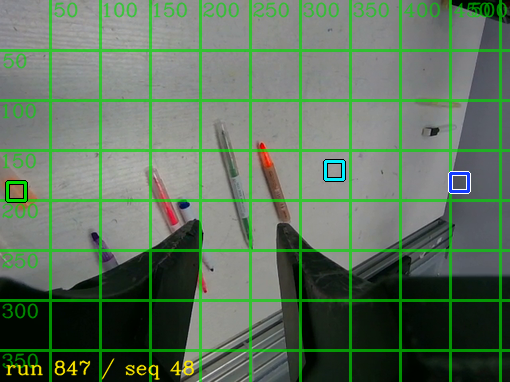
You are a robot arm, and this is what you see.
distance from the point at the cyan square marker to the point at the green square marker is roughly 33.5 cm
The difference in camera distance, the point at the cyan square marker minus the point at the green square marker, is 20.2 cm.
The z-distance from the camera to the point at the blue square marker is 68.1 cm.
